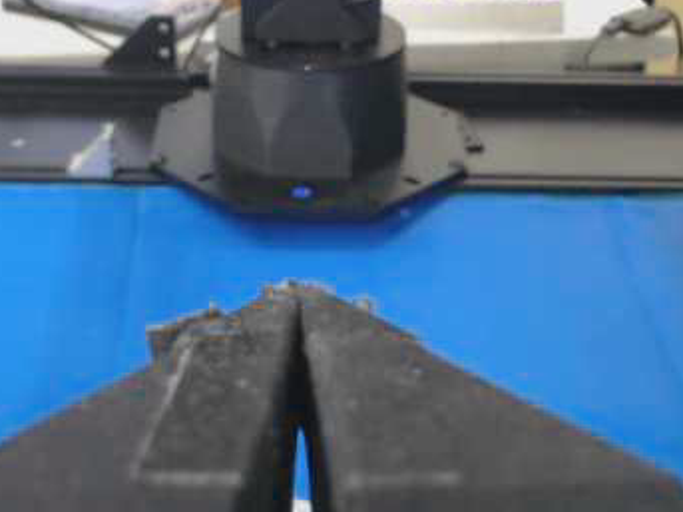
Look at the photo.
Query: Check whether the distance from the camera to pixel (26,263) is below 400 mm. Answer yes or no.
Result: no
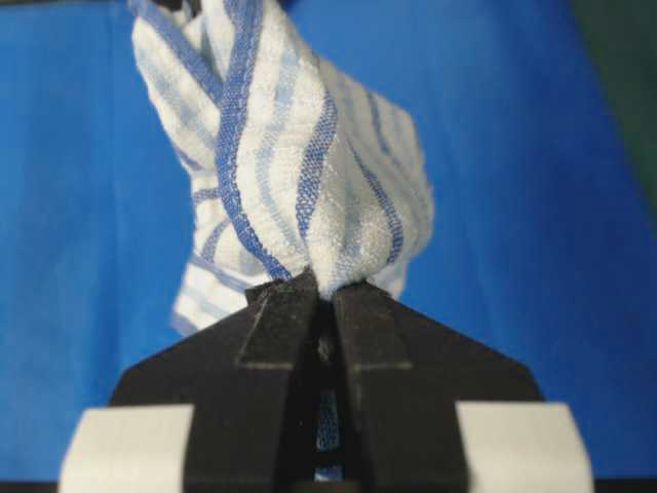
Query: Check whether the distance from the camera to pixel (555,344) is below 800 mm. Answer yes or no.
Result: yes
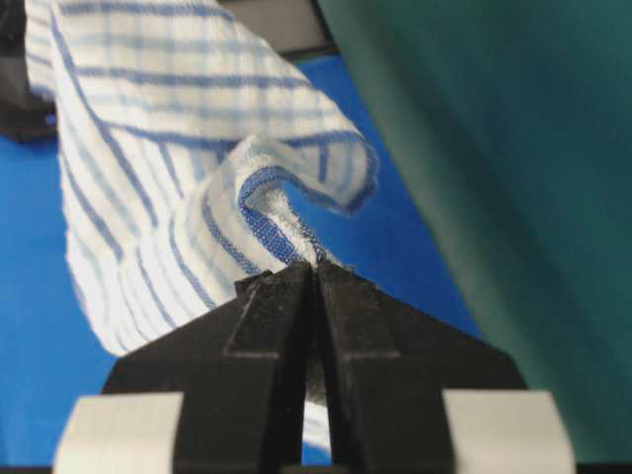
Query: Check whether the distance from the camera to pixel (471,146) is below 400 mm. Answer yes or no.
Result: no
